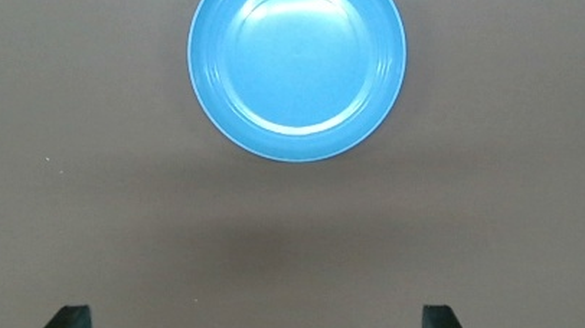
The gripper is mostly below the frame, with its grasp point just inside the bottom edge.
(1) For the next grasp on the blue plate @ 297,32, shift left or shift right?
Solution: It's right for the blue plate @ 297,32.
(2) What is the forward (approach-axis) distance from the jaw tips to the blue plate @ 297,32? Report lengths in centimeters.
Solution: That'd be 36.6 cm.
